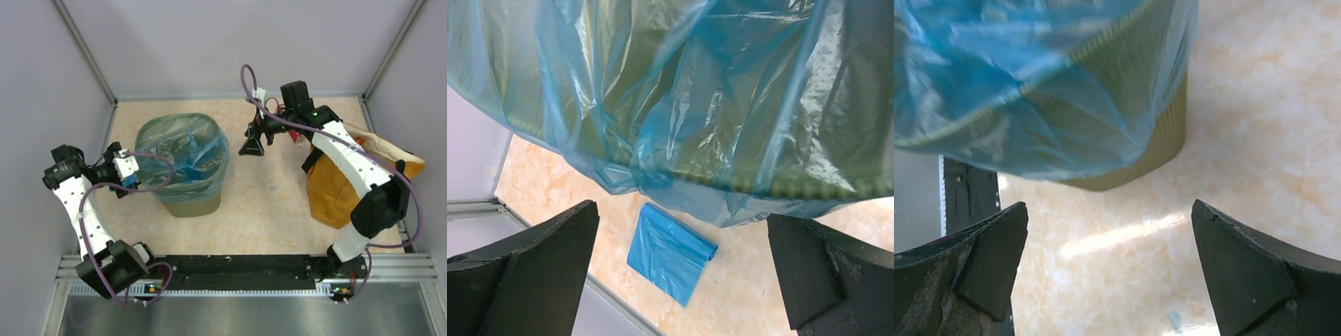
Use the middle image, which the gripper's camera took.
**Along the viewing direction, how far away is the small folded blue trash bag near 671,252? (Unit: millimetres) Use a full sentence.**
The distance between the camera and the small folded blue trash bag near 671,252 comes out to 393 millimeters.

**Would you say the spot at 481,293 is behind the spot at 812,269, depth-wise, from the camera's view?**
nope

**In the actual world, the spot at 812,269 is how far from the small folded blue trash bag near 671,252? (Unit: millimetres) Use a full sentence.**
A straight line from the spot at 812,269 to the small folded blue trash bag near 671,252 would be 313 millimeters long.

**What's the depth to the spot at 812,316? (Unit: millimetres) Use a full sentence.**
Relative to the camera, the spot at 812,316 sits at a depth of 93 millimeters.

